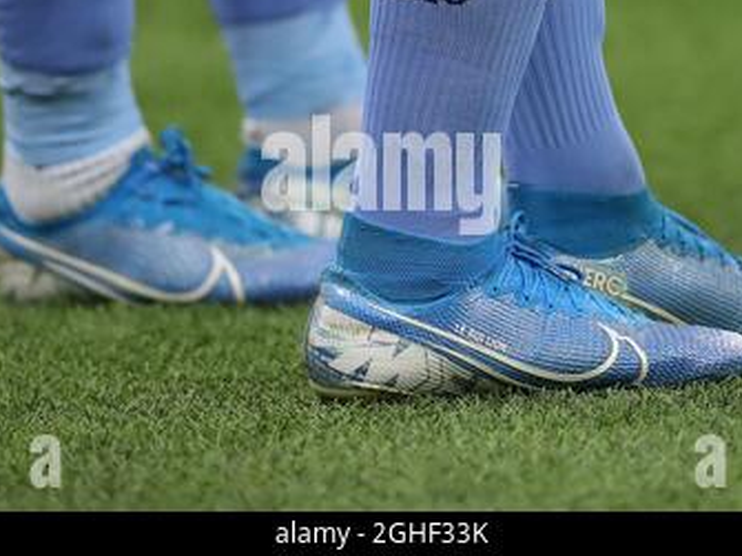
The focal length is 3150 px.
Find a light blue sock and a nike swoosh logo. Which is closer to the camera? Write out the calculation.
Light blue sock: at (65, 23), depth ≈ 237.7 cm
Nike swoosh logo: at (517, 362), depth ≈ 202.7 cm
Comparison: 202.7 < 237.7
Closer: nike swoosh logo
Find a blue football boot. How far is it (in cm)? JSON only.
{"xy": [488, 324], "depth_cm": 202.5}
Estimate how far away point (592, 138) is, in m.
2.143
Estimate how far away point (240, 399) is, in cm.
206.1
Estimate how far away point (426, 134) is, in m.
1.978
